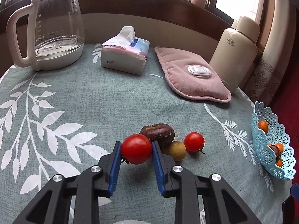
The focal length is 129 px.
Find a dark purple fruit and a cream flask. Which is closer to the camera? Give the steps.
Dark purple fruit: pixel (157, 132), depth ≈ 12.9 cm
Cream flask: pixel (236, 51), depth ≈ 23.4 cm
Depths: 12.9 < 23.4
Closer to the camera: dark purple fruit
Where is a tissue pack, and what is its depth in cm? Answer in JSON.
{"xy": [125, 53], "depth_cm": 23.3}
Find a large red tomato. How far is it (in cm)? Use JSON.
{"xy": [136, 148], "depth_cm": 10.8}
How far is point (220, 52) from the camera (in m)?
0.280
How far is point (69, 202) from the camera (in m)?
0.062
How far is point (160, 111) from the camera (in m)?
0.193
